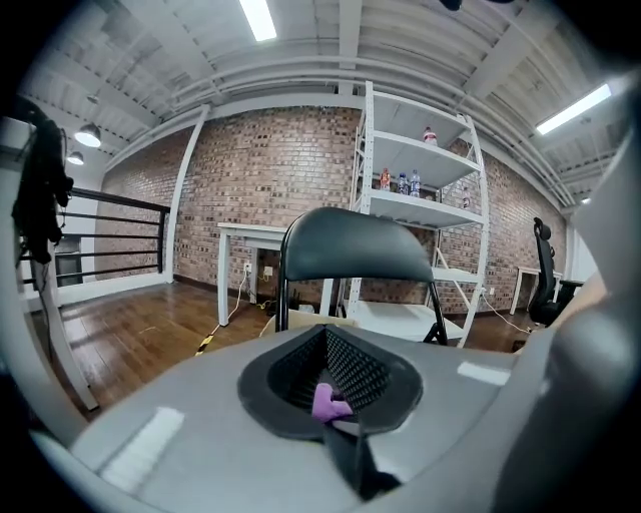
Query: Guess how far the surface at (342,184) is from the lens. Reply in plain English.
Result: Around 1.44 meters.
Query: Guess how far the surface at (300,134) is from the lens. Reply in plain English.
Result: Around 1.43 meters.
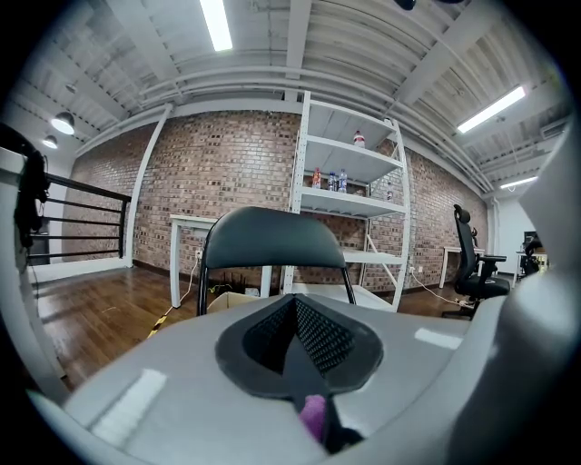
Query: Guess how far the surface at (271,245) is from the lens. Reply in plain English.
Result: Around 0.38 meters.
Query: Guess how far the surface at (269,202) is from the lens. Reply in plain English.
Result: Around 1.51 meters.
